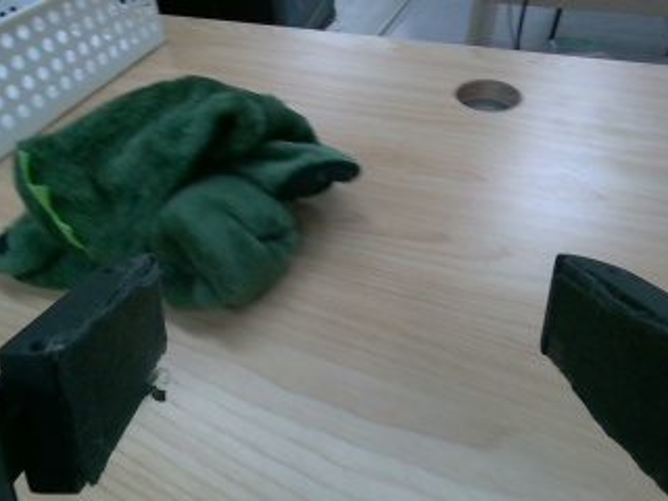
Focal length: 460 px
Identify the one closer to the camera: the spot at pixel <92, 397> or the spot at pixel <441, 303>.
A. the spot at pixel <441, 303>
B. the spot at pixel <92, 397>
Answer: B
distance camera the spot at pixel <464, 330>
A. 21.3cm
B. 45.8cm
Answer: A
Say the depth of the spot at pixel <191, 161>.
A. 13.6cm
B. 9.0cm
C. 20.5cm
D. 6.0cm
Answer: C
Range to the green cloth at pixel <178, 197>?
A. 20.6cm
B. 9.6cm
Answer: A
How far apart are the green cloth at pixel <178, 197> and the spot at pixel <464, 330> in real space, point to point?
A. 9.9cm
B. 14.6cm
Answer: B
